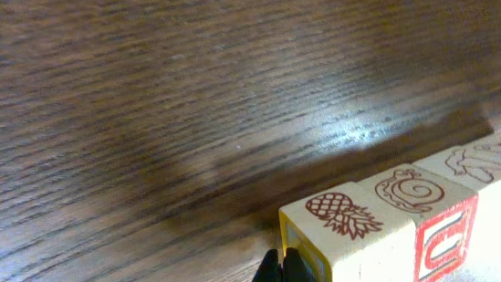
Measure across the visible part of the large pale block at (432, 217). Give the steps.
Physical size ≈ 4.1 cm
Edge pixels: (404, 165), (459, 266)
Size in the image = √((459 − 404)² + (266 − 165)²) = 115 px
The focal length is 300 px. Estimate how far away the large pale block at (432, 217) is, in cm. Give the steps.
Distance = focal length × physical size ÷ size in the image = 300 × 4.1 ÷ 115 = 10.7 cm
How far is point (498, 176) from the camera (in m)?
0.106
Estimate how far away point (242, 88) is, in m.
0.081
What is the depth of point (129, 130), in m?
0.071
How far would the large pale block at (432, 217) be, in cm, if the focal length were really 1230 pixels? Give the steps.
Distance = focal length × physical size ÷ size in the image = 1230 × 4.1 ÷ 115 = 43.9 cm
